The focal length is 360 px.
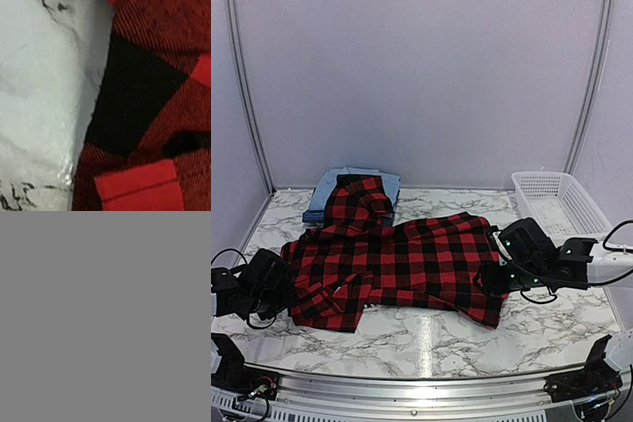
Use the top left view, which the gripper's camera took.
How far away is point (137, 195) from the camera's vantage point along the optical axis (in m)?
0.115

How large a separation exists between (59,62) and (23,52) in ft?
0.047

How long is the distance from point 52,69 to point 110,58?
31mm

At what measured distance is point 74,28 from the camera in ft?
0.446

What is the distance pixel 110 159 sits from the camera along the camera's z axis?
0.130 metres

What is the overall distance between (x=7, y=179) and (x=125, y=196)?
45 mm

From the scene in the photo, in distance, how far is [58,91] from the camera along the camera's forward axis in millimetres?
135

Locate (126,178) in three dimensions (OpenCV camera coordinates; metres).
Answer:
(0.006, 0.023, 0.115)

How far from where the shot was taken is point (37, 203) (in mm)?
133

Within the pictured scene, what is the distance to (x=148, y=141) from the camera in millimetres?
133

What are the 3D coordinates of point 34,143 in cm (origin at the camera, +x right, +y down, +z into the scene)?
(-2.6, 1.4, 13.3)

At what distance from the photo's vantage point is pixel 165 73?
11.8cm

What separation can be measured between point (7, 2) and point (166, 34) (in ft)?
0.203

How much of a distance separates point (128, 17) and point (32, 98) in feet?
0.160

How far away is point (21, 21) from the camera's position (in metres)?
0.131

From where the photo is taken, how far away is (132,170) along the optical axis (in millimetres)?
116

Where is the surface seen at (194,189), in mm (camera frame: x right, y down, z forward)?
(30, 29, 121)
